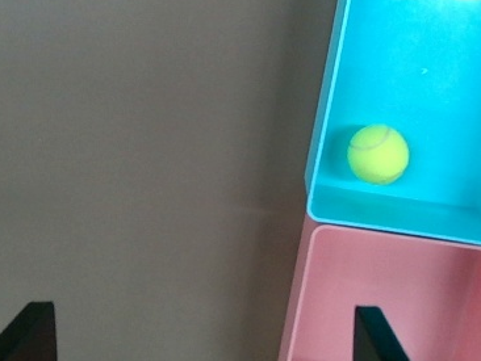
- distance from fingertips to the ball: 16.1 inches
